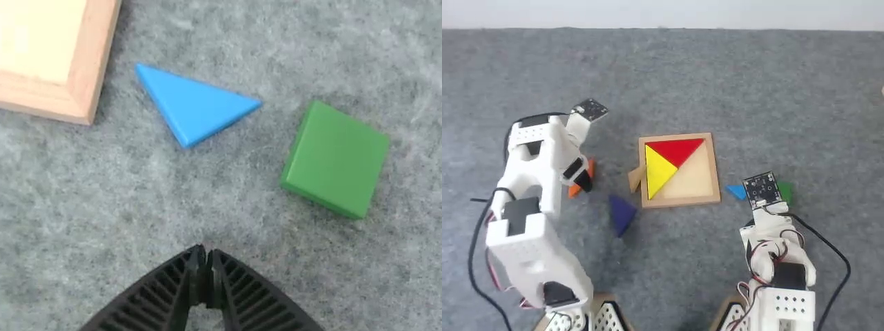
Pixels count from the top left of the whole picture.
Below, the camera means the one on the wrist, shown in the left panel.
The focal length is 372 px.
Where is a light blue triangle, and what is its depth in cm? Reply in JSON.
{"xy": [194, 107], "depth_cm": 13.6}
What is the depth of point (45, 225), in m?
0.129
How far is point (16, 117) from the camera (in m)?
0.131
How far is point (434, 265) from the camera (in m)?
0.157
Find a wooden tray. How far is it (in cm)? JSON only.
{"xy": [94, 70], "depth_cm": 12.9}
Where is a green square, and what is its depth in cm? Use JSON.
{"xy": [337, 157], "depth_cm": 14.3}
